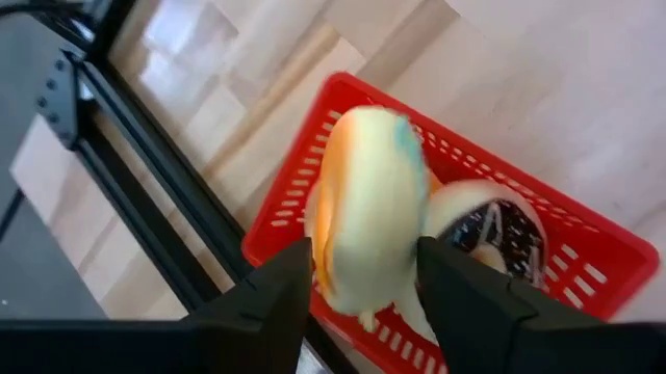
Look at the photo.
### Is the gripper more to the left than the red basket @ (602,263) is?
yes

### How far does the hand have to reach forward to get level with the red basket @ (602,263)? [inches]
about 1.1in

